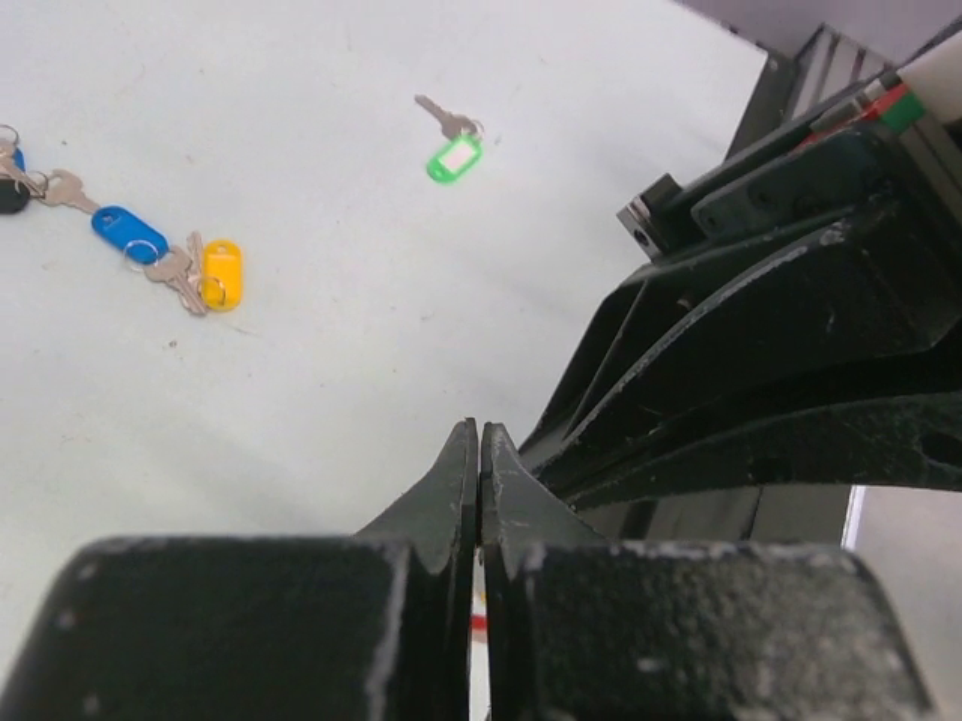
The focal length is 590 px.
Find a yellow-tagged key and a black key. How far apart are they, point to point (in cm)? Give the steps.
Yellow-tagged key: pixel (221, 281), depth ≈ 34.3 cm
Black key: pixel (15, 194), depth ≈ 34.0 cm
Gap in the image plane ≈ 13.0 cm
Depth gap = 34.3 - 34.0 = 0.3 cm
Straight-line distance = sqrt(gap in the image plane^2 + depth gap^2) = sqrt(13.0^2 + 0.3^2) = 13.0 cm
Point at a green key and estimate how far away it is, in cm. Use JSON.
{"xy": [453, 161], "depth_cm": 42.4}
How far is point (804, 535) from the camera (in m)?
0.36
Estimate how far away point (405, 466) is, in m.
0.33
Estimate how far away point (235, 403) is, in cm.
32.5
